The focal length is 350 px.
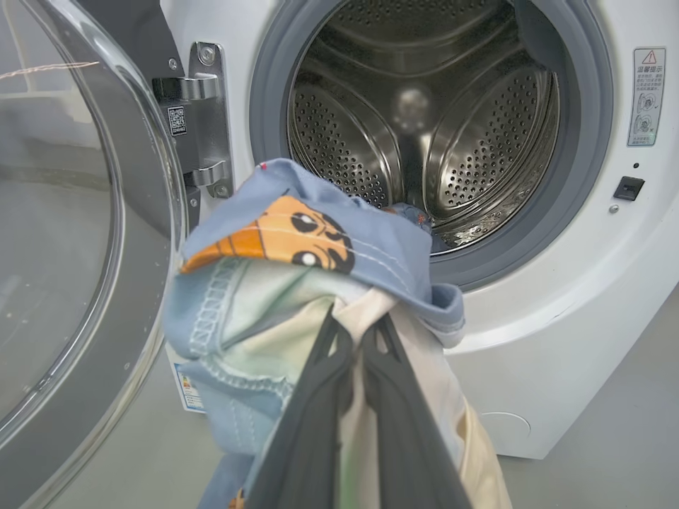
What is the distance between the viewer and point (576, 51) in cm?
25.4

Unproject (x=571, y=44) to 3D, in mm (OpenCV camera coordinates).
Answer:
(183, -166, 253)

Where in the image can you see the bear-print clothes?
(283,283)

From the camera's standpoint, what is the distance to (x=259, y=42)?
28.7 centimetres

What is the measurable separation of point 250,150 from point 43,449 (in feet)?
0.86

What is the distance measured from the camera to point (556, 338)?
0.39 metres

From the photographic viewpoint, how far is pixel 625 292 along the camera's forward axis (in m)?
0.35

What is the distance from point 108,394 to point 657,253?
1.537 feet

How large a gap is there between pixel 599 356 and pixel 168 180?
1.591ft

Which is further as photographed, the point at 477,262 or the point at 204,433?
the point at 204,433

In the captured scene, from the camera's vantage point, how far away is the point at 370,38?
56.2 centimetres

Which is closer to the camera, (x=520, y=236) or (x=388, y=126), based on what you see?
(x=520, y=236)

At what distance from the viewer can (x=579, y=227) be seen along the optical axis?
336 mm

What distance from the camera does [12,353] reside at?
8.45 inches

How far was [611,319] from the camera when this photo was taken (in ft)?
1.21

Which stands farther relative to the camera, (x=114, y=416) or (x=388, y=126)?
(x=388, y=126)

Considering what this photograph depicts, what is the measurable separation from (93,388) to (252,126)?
23.5 cm

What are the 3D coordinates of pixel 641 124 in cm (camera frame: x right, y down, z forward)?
(26.5, -11.4, 27.7)
